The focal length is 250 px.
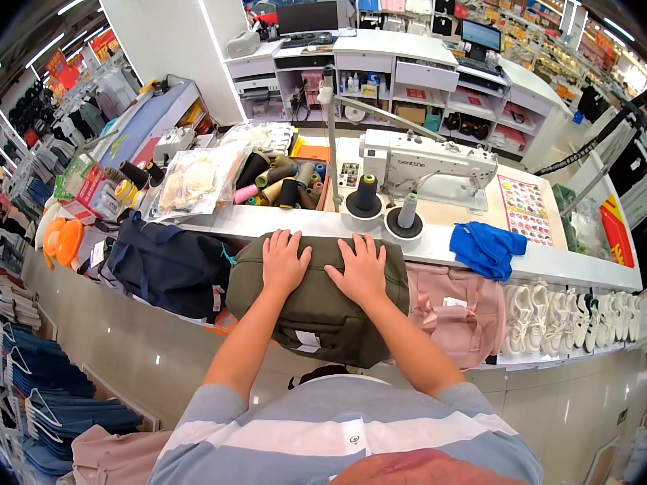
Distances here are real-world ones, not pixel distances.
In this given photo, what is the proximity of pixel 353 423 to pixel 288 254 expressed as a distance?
0.386 meters

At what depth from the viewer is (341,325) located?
53.1cm

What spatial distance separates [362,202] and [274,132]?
1.821 ft

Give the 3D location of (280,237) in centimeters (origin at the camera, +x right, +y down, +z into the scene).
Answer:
(-10.2, -1.2, 59.3)

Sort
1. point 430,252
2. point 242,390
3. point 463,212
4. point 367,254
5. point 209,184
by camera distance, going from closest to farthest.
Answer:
point 242,390
point 367,254
point 430,252
point 209,184
point 463,212

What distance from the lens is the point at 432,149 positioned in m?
0.773

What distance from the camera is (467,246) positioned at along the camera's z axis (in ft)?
2.183

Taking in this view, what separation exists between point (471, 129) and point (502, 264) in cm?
181.1

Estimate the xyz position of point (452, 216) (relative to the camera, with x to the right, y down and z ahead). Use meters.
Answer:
(0.501, -0.104, 0.882)

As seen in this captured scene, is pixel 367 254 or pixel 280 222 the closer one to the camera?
pixel 367 254

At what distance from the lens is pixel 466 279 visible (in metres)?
0.667

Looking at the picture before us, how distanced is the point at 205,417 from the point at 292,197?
690mm

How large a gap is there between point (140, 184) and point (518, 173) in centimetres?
290.5

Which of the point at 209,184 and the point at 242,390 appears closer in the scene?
the point at 242,390

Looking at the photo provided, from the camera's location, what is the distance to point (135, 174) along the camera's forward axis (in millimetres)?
888

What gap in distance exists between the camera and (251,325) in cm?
42.8

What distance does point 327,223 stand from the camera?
30.32 inches

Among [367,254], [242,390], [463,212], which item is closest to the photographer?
[242,390]

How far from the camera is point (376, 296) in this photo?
0.485m

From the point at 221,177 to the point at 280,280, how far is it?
0.478m

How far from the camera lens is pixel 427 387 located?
0.361m

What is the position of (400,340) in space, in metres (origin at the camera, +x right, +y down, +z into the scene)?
(0.136, 0.172, 0.404)

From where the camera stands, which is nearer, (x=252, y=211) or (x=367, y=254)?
(x=367, y=254)
